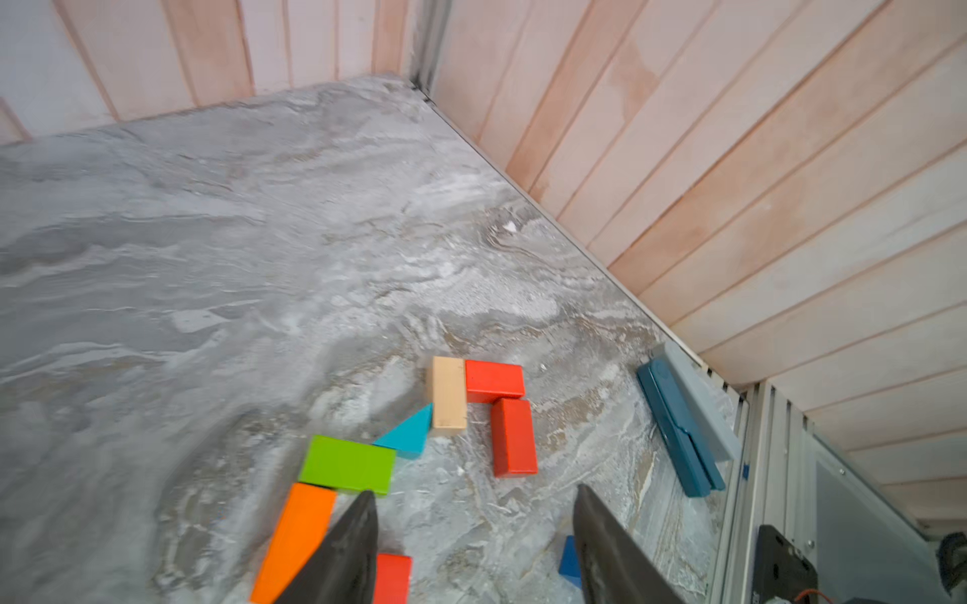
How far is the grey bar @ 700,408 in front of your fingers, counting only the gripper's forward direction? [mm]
Something like 242 millimetres.
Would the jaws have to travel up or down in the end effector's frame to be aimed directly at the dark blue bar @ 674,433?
You'd move down.
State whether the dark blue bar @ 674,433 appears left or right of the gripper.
Pretty sure it's right.
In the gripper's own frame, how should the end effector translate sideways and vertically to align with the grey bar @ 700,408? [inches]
It's 10.5 inches to the right and 7.5 inches down.
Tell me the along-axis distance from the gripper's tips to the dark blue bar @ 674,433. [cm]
Close to 21.3 centimetres.
